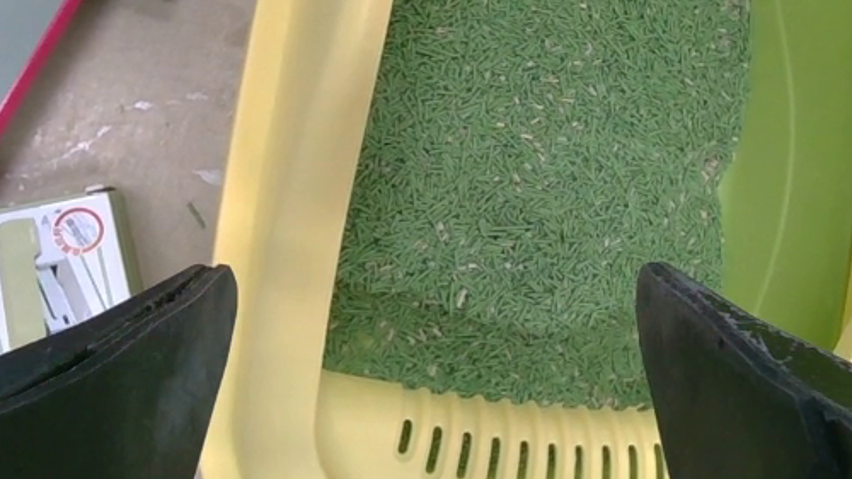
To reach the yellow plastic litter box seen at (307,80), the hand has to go left.
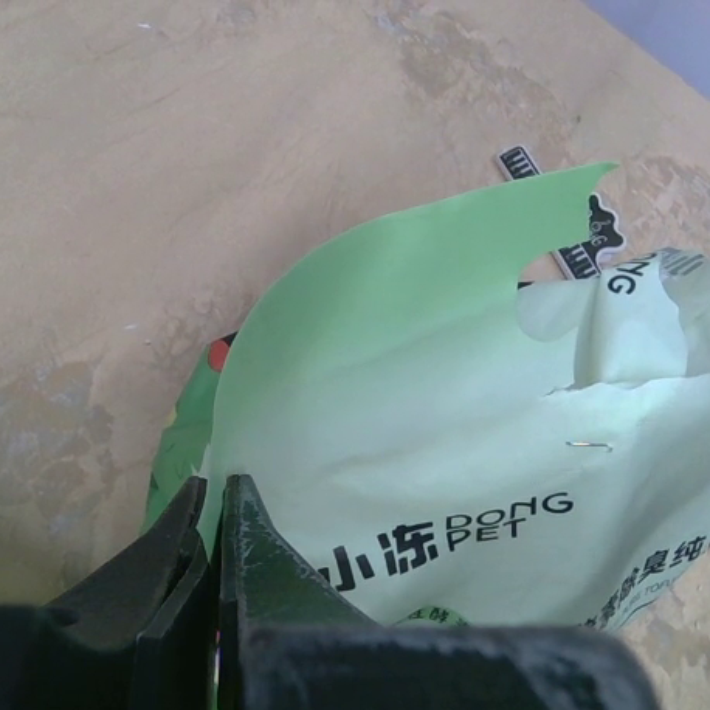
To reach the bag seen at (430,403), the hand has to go right.
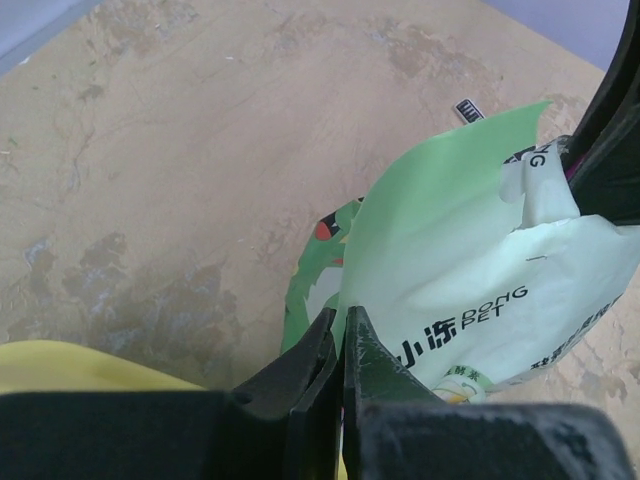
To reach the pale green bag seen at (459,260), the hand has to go right.
